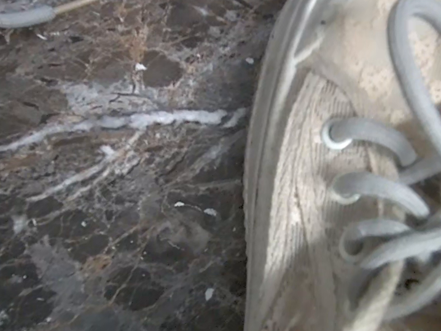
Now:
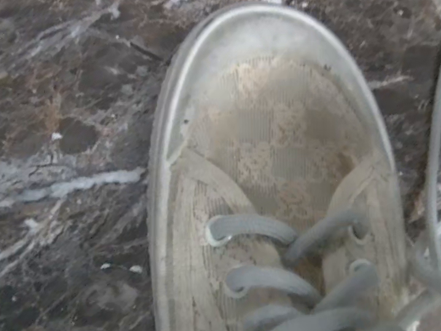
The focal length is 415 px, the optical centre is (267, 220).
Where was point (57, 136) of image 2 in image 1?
[141, 67]
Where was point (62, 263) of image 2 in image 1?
[136, 194]
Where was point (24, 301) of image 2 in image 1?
[94, 228]
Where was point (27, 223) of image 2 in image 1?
[104, 150]
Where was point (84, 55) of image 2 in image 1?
out of view
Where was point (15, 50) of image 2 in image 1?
out of view
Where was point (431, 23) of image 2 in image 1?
out of view
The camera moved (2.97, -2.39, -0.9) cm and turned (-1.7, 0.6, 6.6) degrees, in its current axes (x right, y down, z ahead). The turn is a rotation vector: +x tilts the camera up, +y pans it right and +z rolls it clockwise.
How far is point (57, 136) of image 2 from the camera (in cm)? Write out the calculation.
Same point in image 1: (141, 67)
Lens distortion: small, but non-square pixels can throw off triangulation
Estimated depth ≈ 17.8 cm
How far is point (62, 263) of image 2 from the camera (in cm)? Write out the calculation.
Same point in image 1: (136, 194)
Lens distortion: small
Without the rotation = (136, 194) rotated by (1.7, -0.6, -6.6) degrees = (128, 197)
Shift in x = 128 - 62 = 66 px
Pixels from centre = 128 - 267 = -139 px
Depth = (focal length × move right - pixels from centre × move ahead) / shift = (415 × 2.97 - (-139) × (-0.9)) / 66 = (1232.55 - 125.1) / 66 = 1107.45 / 66 = 16.8 cm
